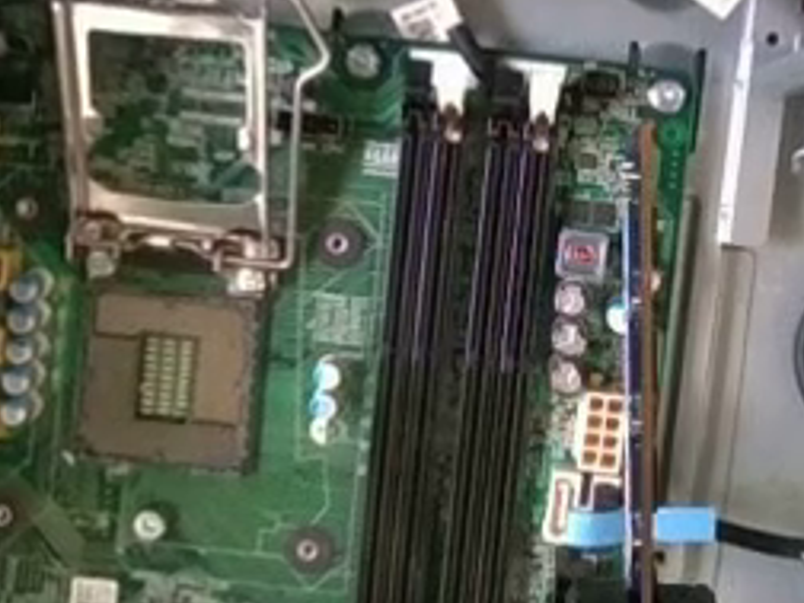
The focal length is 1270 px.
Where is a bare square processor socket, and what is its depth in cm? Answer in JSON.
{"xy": [173, 384], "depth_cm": 30.3}
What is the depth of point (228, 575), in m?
0.31
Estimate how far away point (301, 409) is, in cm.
30.5
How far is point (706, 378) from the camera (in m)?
0.32
